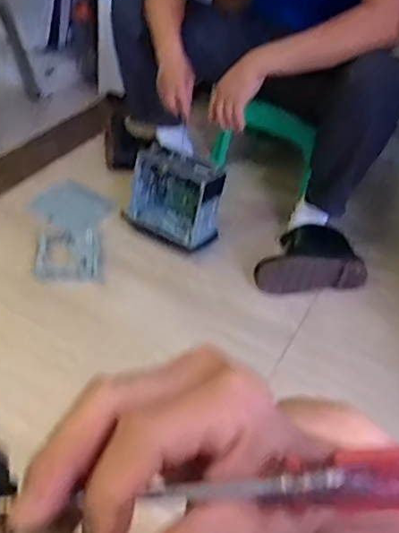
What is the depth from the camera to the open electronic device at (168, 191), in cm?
127.4
